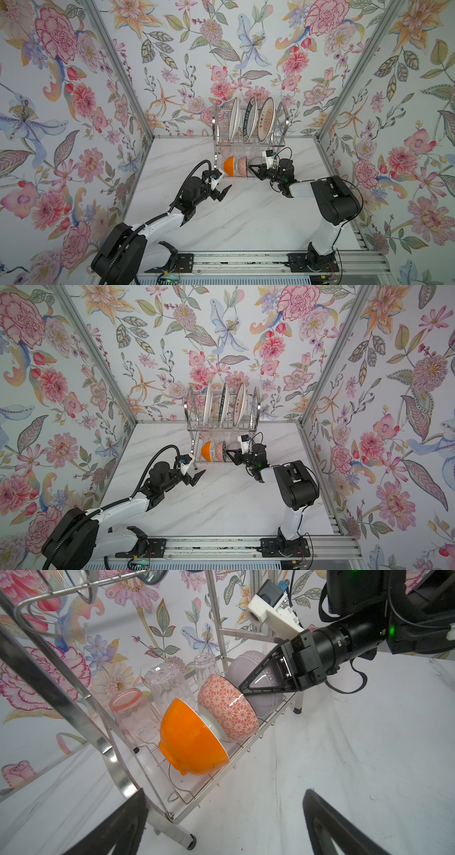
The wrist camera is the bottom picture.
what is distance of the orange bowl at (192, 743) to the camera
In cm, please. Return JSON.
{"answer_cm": 20.1}
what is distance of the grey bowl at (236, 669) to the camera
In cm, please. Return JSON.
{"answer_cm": 26.7}
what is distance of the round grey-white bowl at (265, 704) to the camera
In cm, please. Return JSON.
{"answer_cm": 25.8}
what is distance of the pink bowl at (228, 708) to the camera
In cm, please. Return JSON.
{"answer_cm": 21.9}
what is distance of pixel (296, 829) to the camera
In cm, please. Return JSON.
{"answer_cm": 21.6}
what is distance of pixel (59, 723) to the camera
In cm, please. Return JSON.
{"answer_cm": 40.0}
